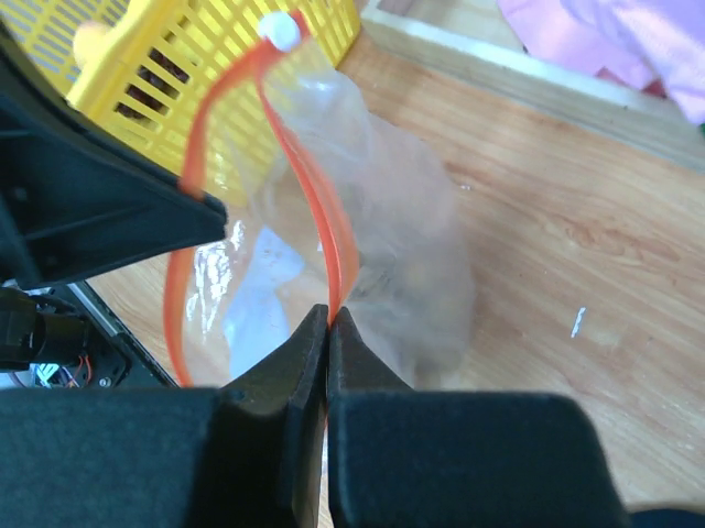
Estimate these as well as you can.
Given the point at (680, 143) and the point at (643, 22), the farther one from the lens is the point at (680, 143).
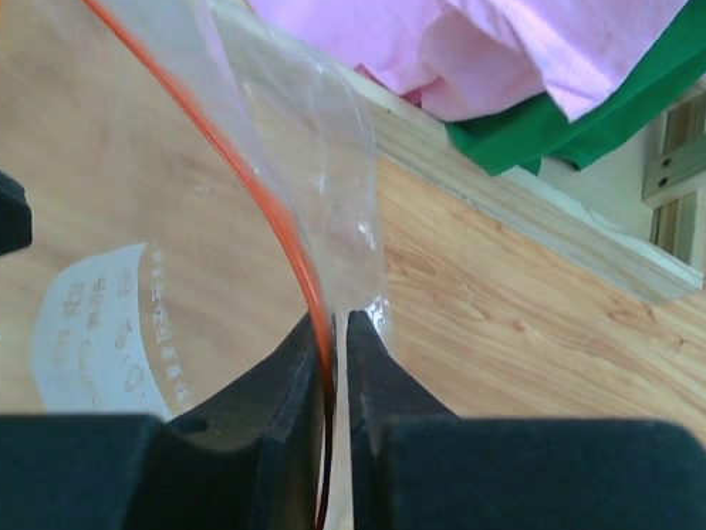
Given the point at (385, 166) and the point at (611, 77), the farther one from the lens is the point at (385, 166).
